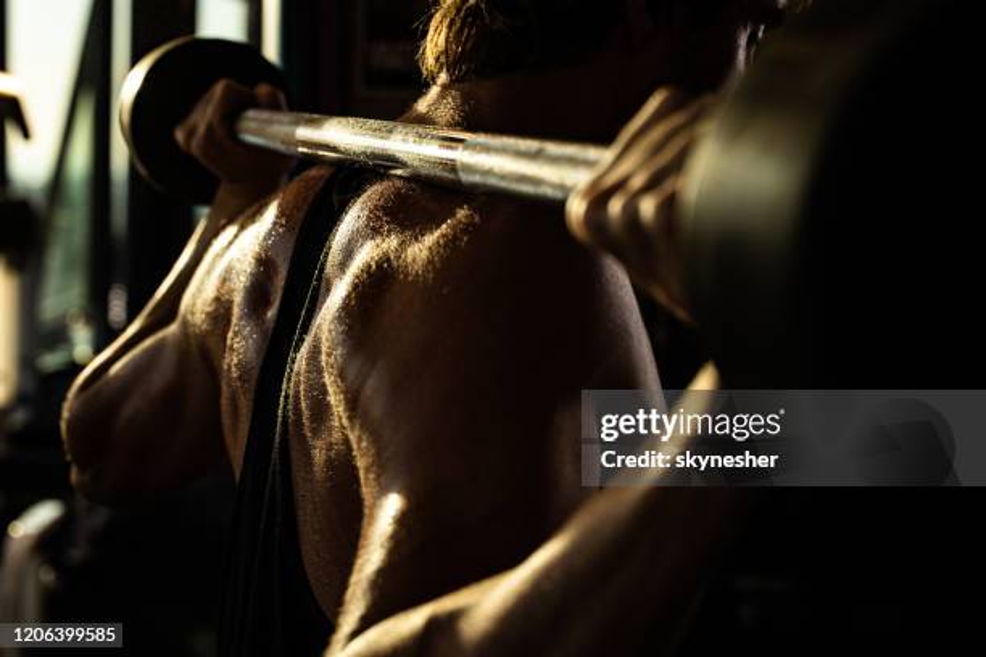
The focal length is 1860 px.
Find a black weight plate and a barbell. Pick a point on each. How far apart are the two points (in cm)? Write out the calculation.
Black weight plate: pixel (174, 102), depth ≈ 231.9 cm
Barbell: pixel (324, 134), depth ≈ 179.5 cm
Difference in the image plane ≈ 25.3 cm
Depth difference = 231.9 - 179.5 = 52.4 cm
Straight-line distance = sqrt(difference in the image plane^2 + depth difference^2) = sqrt(25.3^2 + 52.4^2) = 58.2 cm
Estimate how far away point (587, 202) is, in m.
1.294
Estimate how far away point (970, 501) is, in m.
1.475
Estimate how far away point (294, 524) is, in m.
1.759
